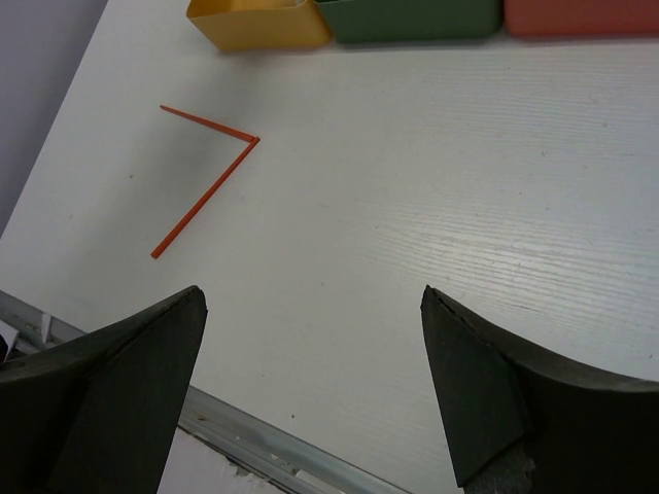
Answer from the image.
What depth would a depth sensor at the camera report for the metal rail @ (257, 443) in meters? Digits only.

0.362

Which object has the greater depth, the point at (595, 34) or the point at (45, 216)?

point at (45, 216)

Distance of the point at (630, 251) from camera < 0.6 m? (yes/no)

Yes.

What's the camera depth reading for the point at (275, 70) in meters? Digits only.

0.483

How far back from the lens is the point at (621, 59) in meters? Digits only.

0.323

